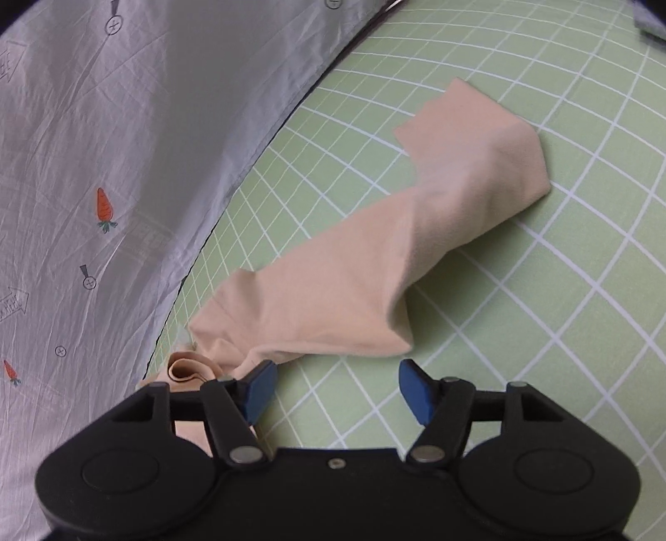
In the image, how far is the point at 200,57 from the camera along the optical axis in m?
0.291

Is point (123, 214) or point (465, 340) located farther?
point (123, 214)

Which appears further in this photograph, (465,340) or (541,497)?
(465,340)

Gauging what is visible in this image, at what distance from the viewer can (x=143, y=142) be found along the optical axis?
1.082 feet

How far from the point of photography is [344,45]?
35.2 cm

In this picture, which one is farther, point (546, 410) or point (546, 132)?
point (546, 132)

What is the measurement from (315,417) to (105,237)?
43.0 centimetres

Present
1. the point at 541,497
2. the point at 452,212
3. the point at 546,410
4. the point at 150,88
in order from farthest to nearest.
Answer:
the point at 150,88
the point at 452,212
the point at 546,410
the point at 541,497

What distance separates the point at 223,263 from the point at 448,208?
1.091 feet

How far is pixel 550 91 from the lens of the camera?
16.6 cm

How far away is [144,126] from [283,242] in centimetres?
26.7

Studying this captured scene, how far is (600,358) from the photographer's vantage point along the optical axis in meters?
0.119

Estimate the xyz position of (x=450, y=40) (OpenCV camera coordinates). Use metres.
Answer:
(0.123, -0.276, 0.246)

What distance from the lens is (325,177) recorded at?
1.001 feet

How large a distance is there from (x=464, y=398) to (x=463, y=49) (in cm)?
33.2

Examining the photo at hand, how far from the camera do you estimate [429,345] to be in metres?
0.189

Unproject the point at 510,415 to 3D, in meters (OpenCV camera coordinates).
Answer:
(0.044, 0.033, 0.067)

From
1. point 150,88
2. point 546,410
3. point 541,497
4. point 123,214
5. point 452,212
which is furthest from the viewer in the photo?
point 123,214

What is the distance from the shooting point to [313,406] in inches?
9.26

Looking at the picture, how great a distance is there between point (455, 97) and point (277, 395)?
31.3cm

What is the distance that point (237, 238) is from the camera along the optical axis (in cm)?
39.2

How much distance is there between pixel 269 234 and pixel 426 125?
0.674 ft

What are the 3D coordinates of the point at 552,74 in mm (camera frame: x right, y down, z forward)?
(177, -178, 165)
